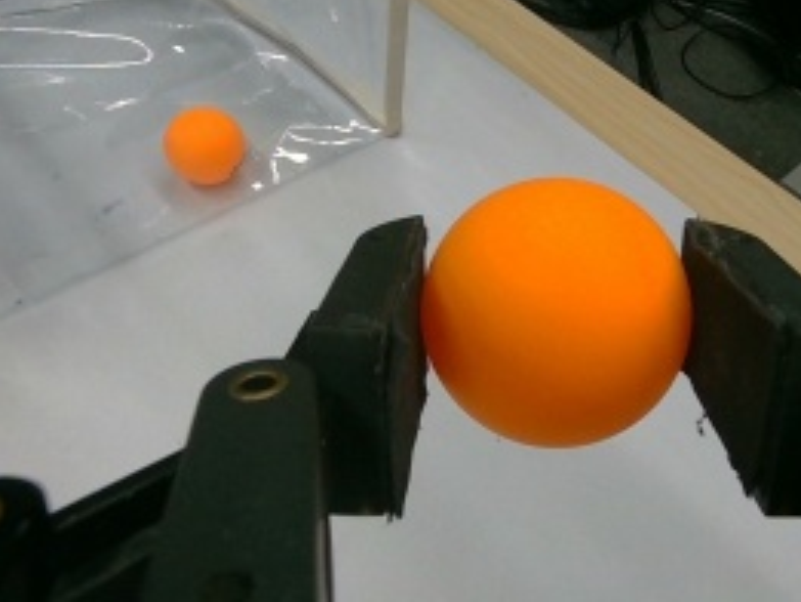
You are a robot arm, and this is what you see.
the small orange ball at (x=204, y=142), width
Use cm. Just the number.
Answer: 3.7
